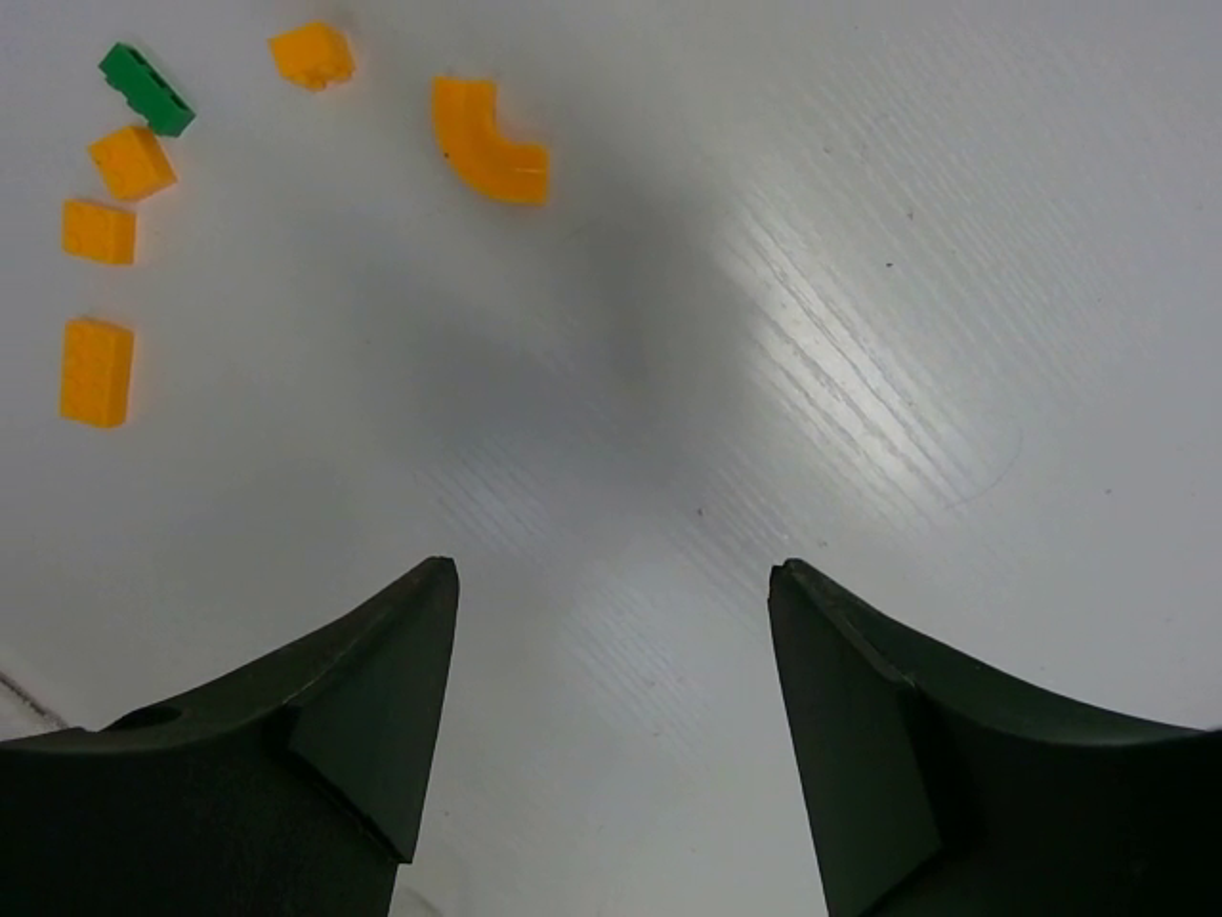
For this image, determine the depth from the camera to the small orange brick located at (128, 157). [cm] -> About 21.6 centimetres from the camera.
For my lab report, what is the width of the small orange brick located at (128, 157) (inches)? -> About 0.7 inches.
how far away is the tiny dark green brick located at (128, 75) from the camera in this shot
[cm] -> Roughly 21.1 centimetres.
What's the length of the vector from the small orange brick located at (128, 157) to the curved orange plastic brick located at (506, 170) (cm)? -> It's about 11.1 centimetres.
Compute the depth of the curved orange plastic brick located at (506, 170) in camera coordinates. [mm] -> The camera is 212 millimetres from the curved orange plastic brick located at (506, 170).
